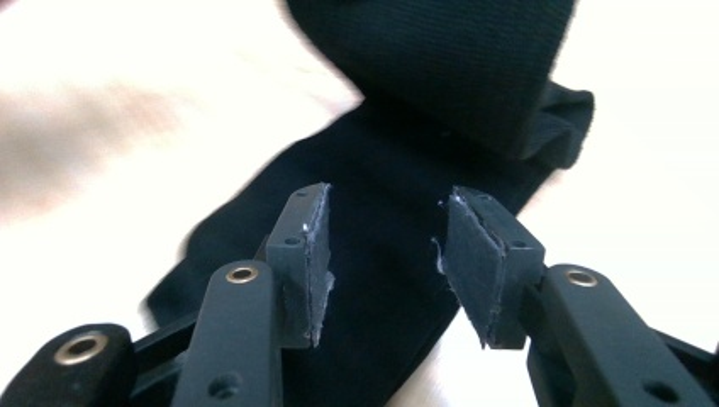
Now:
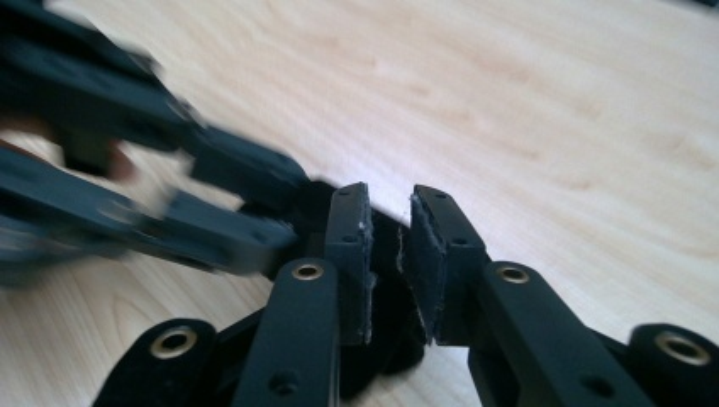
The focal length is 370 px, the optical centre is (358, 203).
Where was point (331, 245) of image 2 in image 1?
on the gripper
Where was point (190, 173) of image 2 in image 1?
moved
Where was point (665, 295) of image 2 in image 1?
[708, 198]
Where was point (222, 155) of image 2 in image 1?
moved
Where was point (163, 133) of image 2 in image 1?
moved
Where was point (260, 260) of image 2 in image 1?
moved
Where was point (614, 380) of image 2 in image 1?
on the gripper
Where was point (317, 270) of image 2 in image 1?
on the gripper
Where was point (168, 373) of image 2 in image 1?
on the gripper
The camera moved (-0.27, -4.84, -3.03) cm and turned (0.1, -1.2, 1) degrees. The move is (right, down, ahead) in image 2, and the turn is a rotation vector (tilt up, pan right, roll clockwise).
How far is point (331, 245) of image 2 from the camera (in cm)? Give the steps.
Same point in image 1: it moves with the camera, so can't triangulate
Depth by eye ≈ 7.6 cm
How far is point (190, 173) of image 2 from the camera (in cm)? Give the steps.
Same point in image 1: it moved, so can't triangulate
Depth by eye ≈ 13.0 cm
